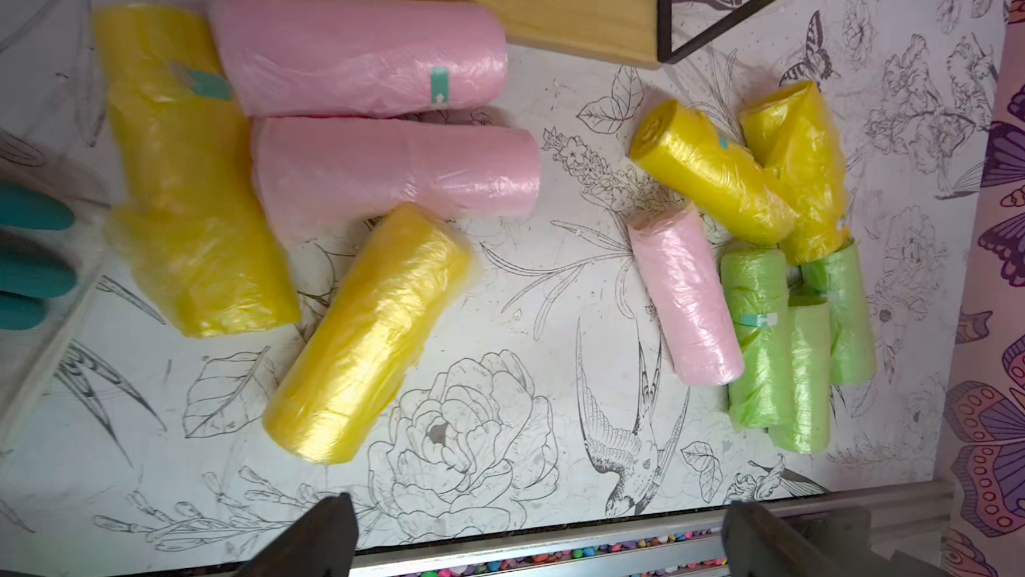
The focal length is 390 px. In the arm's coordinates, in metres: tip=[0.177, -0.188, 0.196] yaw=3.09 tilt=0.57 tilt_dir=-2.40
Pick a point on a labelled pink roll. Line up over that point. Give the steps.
Labelled pink roll: at (316, 55)
Going straight down, the gripper lands at: (428, 359)
Error right in the image ≈ -0.055 m
Error up in the image ≈ 0.154 m
Image right, in the arm's axes = (cos(yaw), sin(yaw)) = (cos(3.09), sin(3.09)) = (-0.999, 0.052)
Image up, in the arm's axes = (-sin(yaw), cos(yaw)) = (-0.052, -0.999)
Move = error right * image right + error up * image up = -0.055 * (-0.999, 0.052) + 0.154 * (-0.052, -0.999) = (0.047, -0.157) m
New position = tip + move = (0.177, -0.188) + (0.047, -0.157) = (0.224, -0.345) m
Distance to move = sqrt(0.047^2 + (-0.157)^2) = 0.164 m
Lined up to begin with (within 0.02 m)? 0.164 >= 0.02, so no
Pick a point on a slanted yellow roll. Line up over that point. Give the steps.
Slanted yellow roll: at (789, 126)
Going straight down, the gripper lands at: (428, 359)
Error right in the image ≈ 0.276 m
Error up in the image ≈ 0.162 m
Image right, in the arm's axes = (cos(yaw), sin(yaw)) = (cos(3.09), sin(3.09)) = (-0.999, 0.052)
Image up, in the arm's axes = (-sin(yaw), cos(yaw)) = (-0.052, -0.999)
Move = error right * image right + error up * image up = 0.276 * (-0.999, 0.052) + 0.162 * (-0.052, -0.999) = (-0.284, -0.147) m
New position = tip + move = (0.177, -0.188) + (-0.284, -0.147) = (-0.107, -0.335) m
Distance to move = sqrt((-0.284)^2 + (-0.147)^2) = 0.320 m
Lined up to begin with (within 0.02 m)? 0.320 >= 0.02, so no
